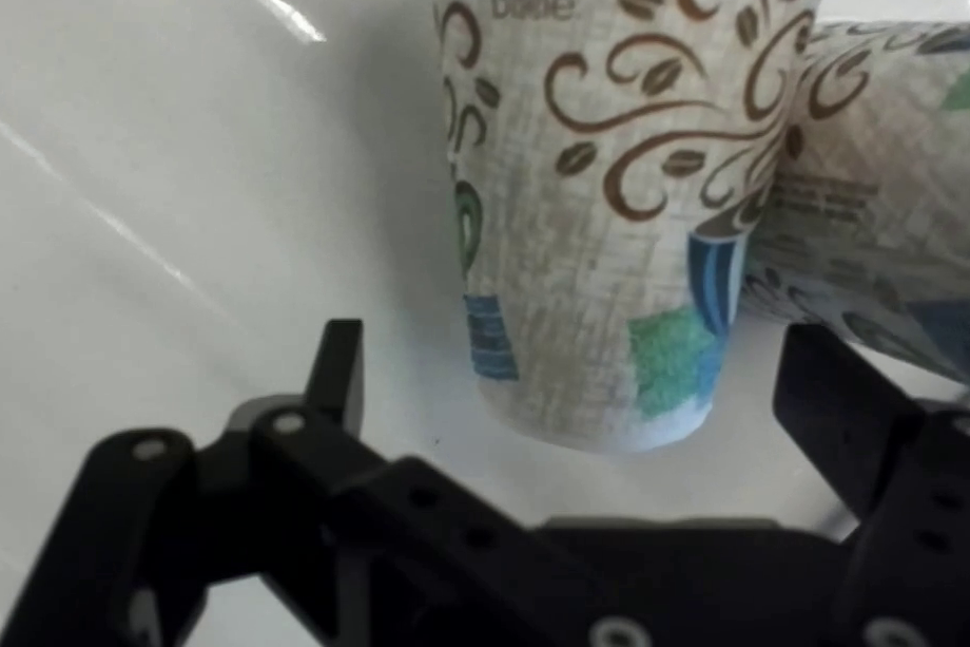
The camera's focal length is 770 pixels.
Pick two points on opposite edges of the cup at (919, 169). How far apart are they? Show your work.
Actual size ≈ 7.3 cm
Endpoints: (917, 364), (921, 24)
Size in pixels = √((921 - 917)² + (364 - 24)²) = 340 px
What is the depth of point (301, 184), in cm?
21.8
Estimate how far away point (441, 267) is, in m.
0.23
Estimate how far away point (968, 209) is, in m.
0.13
